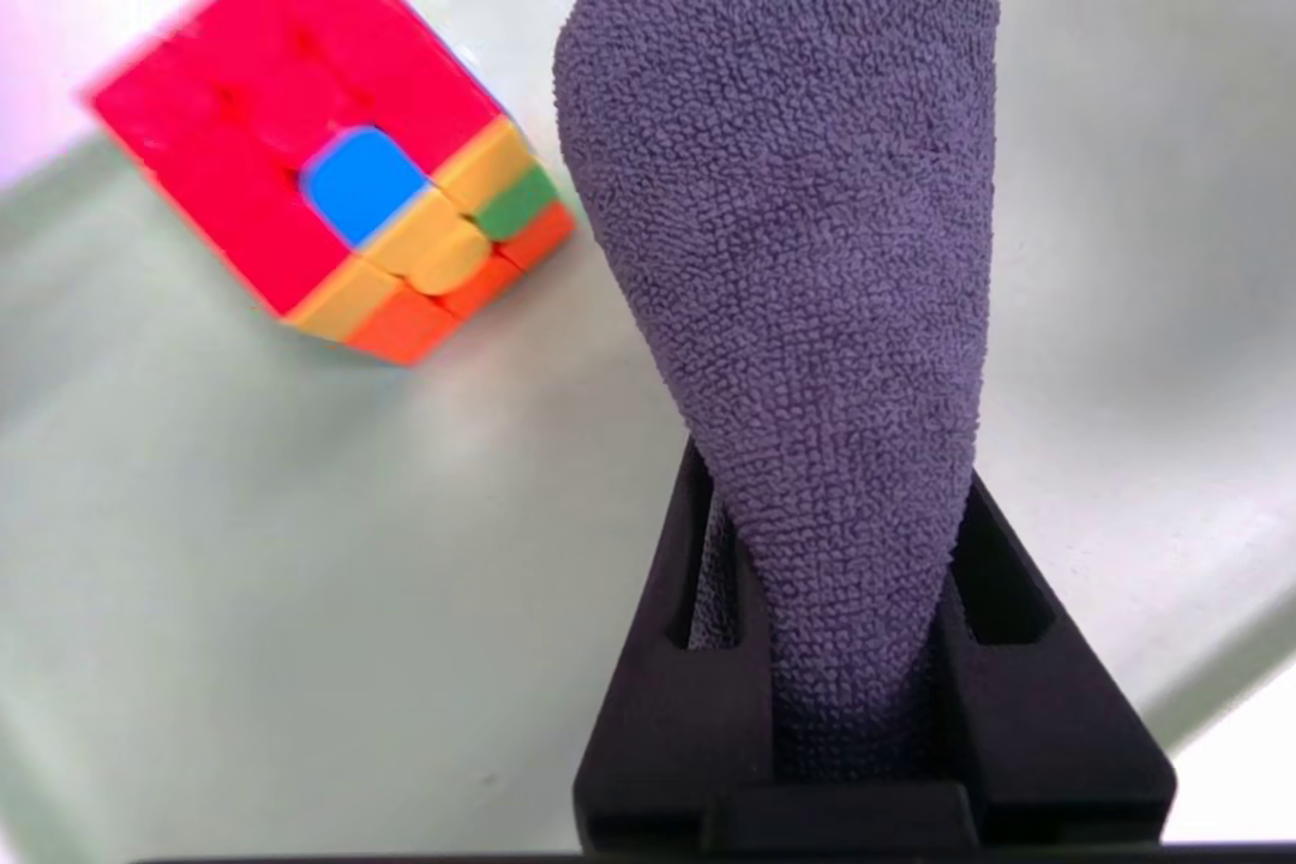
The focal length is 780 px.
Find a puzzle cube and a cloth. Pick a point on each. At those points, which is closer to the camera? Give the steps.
Puzzle cube: pixel (297, 112), depth: about 13.9 cm
Cloth: pixel (777, 121), depth: about 7.8 cm
Comparison: 7.8 < 13.9
Closer to the camera: cloth
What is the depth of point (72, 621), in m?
0.187
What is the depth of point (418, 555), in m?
0.188
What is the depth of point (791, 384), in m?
0.075
